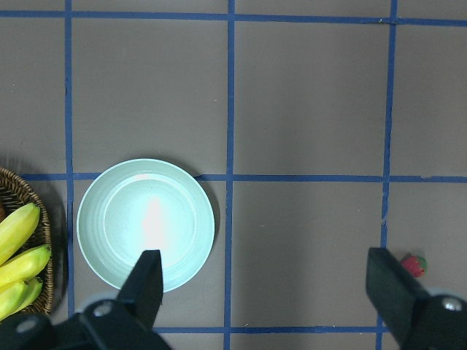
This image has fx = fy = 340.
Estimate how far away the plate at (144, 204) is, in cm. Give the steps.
Actual size: about 19.7 cm
Edges: (77, 220), (213, 228)
Size in the image = sqrt((213 - 77)^2 + (228 - 220)^2) = 136 px
Depth = focal length * actual size / size in the image = 340 * 19.7 / 136 = 49.2 cm
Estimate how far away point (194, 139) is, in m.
0.510
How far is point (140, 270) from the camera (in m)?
0.123
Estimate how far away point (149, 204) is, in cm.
50.8
